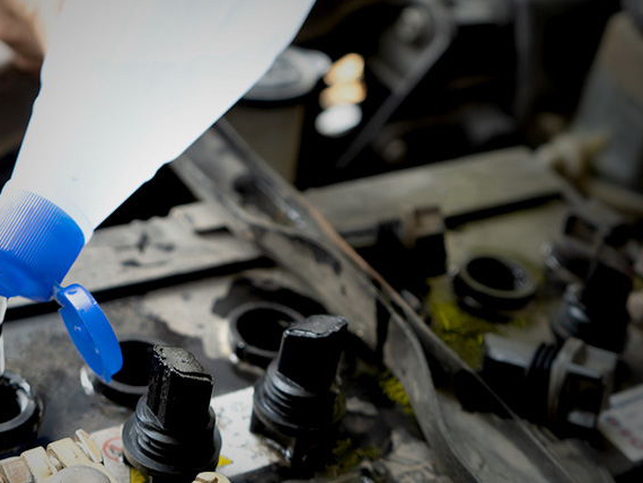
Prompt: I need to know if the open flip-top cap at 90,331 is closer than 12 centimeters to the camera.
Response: No

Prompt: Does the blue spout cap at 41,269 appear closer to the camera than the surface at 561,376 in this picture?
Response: Yes

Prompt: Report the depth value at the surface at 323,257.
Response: 38.0 centimeters or so.

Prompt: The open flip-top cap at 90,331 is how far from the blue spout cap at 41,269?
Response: About 2.0 centimeters apart.

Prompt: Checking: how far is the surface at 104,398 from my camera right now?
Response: I'd estimate 34.7 centimeters.

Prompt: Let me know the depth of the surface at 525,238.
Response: Depth: 46.0 centimeters.

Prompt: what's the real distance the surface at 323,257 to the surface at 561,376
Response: Roughly 7.5 centimeters in a straight line.

